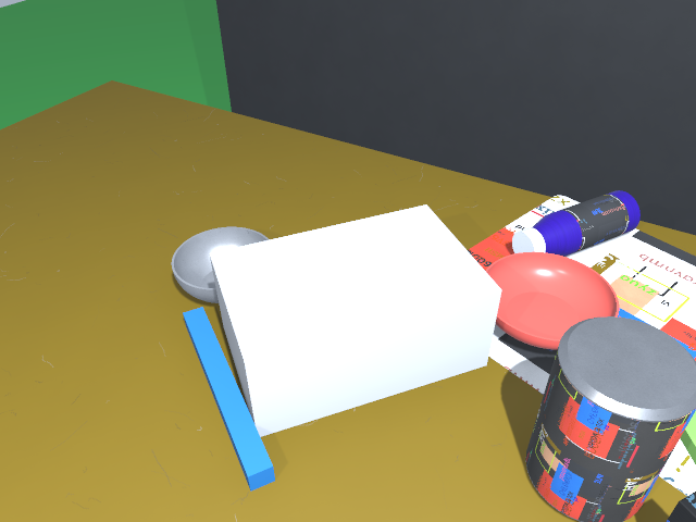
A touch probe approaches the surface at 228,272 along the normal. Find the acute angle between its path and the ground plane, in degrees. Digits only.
90

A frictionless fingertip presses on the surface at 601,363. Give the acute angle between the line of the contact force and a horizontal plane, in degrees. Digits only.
90

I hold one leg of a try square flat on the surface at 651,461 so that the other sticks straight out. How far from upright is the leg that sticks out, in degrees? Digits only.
90

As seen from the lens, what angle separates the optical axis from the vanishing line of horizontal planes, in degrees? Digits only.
39

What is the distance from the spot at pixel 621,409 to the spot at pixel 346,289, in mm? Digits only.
188

